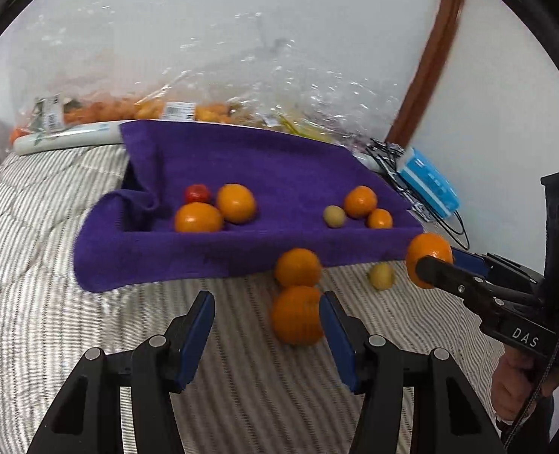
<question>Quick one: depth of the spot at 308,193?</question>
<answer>Close to 28.6 cm.</answer>
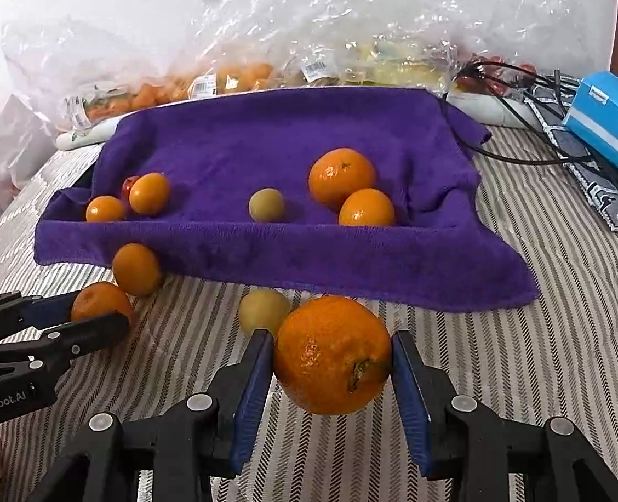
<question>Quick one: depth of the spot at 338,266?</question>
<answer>Close to 17.5 cm.</answer>
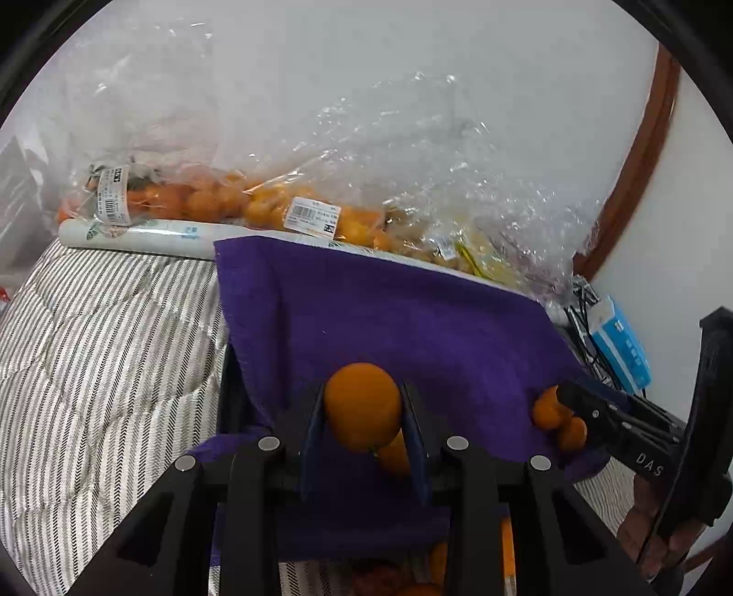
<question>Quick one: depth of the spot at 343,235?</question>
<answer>Close to 27.8 cm.</answer>
